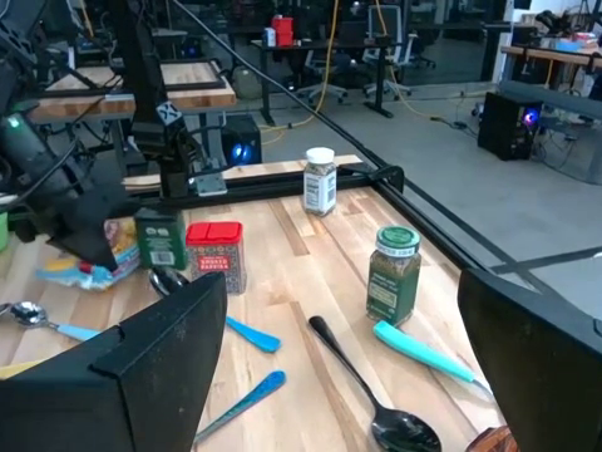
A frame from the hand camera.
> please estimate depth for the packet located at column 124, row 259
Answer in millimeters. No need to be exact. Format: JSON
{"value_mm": 554}
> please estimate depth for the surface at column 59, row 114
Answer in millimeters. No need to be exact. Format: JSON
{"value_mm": 1545}
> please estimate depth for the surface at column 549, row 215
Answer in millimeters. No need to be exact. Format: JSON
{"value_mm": 2537}
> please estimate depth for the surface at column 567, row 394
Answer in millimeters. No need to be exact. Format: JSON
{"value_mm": 74}
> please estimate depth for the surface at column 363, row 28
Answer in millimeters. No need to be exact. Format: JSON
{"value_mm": 4375}
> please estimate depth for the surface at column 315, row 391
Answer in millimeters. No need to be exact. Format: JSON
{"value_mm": 385}
